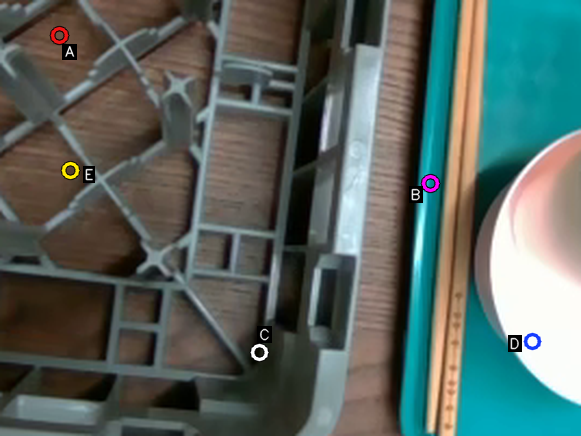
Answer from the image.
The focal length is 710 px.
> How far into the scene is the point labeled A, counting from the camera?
approximately 30.2 cm
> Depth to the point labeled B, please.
approximately 31.4 cm
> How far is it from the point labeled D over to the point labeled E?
approximately 20.2 cm
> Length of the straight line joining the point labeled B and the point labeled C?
approximately 10.6 cm
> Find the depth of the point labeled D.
approximately 27.6 cm
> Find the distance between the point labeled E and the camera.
approximately 30.0 cm
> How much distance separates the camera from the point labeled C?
approximately 29.7 cm
